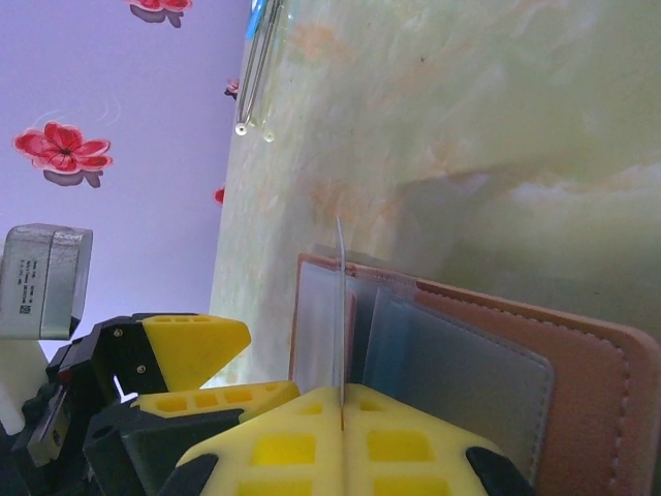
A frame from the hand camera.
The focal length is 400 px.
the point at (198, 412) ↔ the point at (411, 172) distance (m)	0.109
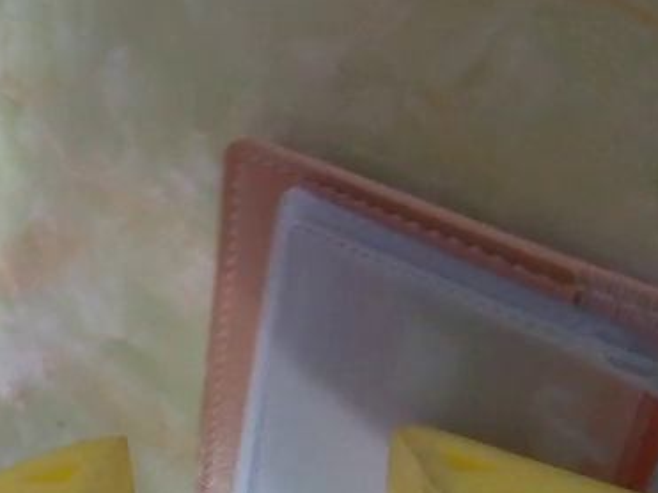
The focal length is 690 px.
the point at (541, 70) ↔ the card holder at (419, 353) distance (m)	0.041
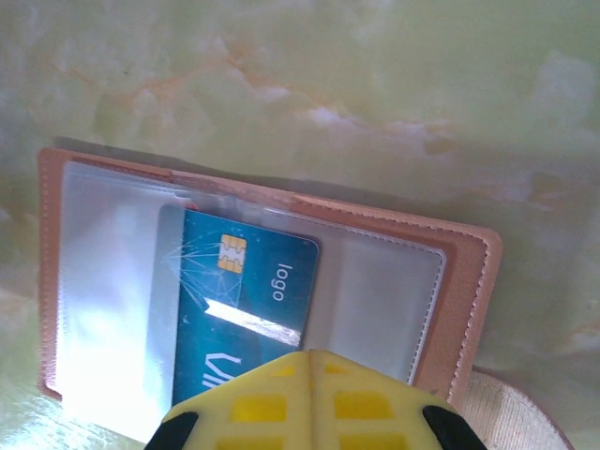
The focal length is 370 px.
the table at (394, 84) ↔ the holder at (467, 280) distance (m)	0.058
